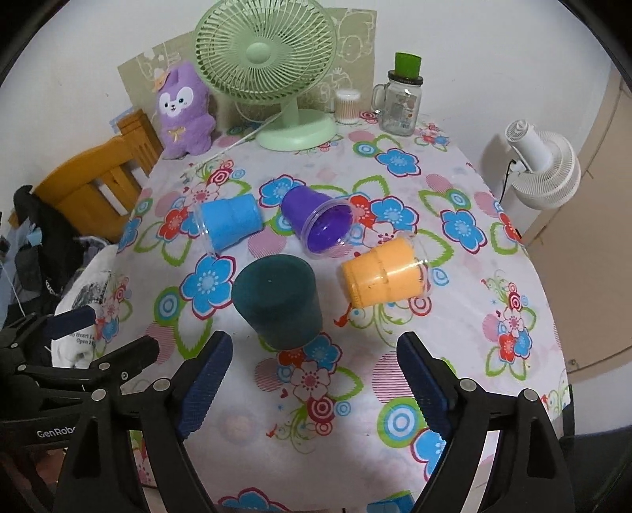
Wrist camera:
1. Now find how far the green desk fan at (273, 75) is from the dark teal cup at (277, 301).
approx. 12.8 in
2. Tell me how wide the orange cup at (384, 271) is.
approx. 2.4 in
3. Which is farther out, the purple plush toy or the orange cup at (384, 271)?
the purple plush toy
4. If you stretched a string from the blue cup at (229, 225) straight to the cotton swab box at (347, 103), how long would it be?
approx. 15.1 in
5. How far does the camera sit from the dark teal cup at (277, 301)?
approx. 6.5 in
